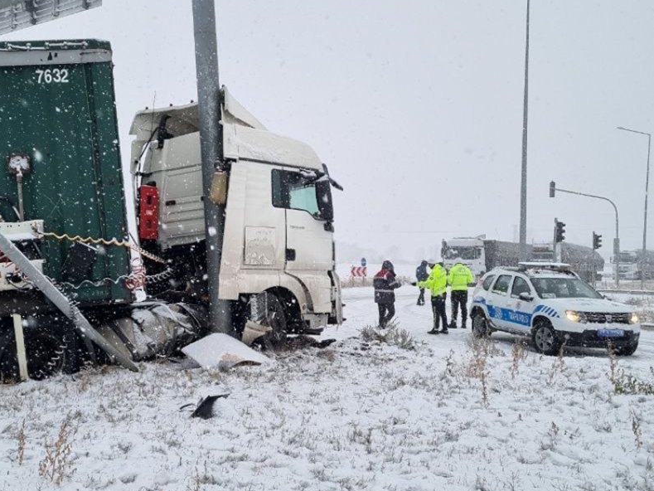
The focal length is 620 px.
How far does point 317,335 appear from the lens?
11.0m

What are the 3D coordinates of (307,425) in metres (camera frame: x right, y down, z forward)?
(-0.17, 1.58, 5.47)

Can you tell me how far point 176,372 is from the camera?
7307 millimetres

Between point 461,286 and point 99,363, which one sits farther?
point 461,286

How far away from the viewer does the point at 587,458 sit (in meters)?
5.14

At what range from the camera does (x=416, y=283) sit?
1722cm

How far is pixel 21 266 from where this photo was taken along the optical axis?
238 inches

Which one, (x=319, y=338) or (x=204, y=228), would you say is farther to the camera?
(x=319, y=338)

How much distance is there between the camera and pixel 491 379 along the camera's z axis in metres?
7.95

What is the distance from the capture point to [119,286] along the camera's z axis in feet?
23.1

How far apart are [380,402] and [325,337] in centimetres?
540

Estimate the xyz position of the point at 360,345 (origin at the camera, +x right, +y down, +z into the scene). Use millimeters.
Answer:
(551, 1666, 10463)

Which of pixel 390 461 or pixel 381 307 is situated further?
pixel 381 307

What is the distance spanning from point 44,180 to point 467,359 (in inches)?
255

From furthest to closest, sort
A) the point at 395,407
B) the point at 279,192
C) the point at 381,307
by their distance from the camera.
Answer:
the point at 381,307 → the point at 279,192 → the point at 395,407

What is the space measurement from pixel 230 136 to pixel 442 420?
4599 millimetres

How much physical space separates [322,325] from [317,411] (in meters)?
3.63

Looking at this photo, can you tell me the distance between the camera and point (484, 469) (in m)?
4.71

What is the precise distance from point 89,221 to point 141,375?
1865mm

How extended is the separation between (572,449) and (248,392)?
3.08 m

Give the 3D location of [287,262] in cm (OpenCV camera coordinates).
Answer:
(-59, 25, 905)

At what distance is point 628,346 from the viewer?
36.3 feet

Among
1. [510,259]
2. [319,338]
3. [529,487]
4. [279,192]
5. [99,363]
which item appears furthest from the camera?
[510,259]
